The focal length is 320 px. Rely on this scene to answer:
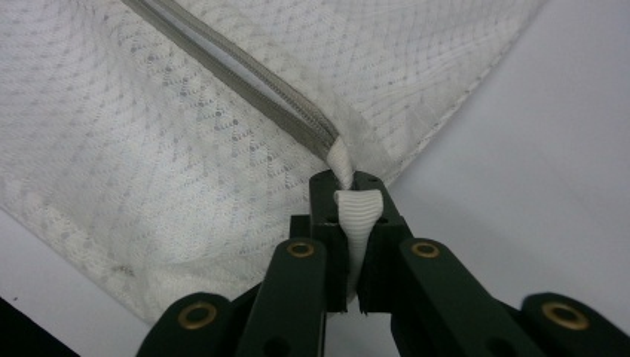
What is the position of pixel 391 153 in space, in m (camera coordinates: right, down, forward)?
(0.028, -0.009, 0.117)

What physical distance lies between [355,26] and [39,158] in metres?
0.137

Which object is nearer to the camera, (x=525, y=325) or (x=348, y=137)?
(x=525, y=325)

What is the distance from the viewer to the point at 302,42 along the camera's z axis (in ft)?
0.498

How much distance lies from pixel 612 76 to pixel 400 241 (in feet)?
0.625

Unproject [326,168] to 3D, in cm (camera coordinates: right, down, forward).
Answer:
(0.4, -0.3, 10.3)

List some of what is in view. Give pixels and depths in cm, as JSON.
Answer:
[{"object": "zipper", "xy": [245, 82], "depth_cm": 11.3}]

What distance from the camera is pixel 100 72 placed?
108 mm

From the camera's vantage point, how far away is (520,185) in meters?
0.142

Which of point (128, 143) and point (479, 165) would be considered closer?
point (128, 143)

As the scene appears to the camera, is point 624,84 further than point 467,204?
Yes

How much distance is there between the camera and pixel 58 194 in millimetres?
91

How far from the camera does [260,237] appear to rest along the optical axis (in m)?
0.095

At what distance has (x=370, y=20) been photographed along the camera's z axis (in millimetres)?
159

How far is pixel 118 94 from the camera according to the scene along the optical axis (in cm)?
10.5

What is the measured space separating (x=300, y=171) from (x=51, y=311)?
3.44 inches

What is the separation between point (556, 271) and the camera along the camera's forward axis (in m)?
0.130

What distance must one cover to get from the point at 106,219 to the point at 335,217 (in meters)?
0.065
